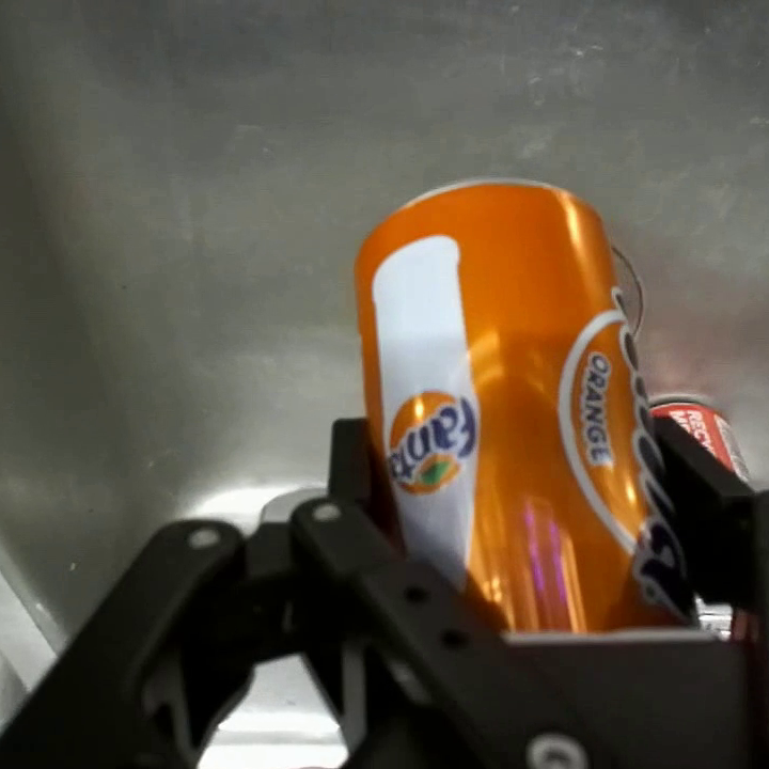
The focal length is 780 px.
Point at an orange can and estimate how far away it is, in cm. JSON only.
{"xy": [503, 319], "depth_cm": 14.1}
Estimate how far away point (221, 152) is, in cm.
27.5
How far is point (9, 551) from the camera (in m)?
0.248
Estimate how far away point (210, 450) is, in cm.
38.4
